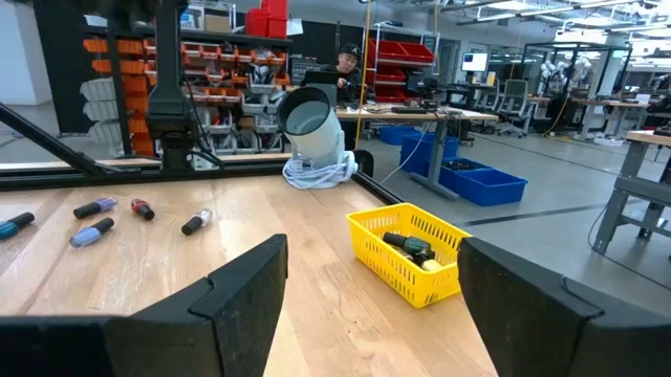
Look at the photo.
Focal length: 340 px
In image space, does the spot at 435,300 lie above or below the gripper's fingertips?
below
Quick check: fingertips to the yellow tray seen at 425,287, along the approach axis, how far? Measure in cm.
19.2
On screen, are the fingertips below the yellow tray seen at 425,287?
no
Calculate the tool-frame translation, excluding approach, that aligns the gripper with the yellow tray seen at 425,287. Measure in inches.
3.1 to the right, 6.2 down
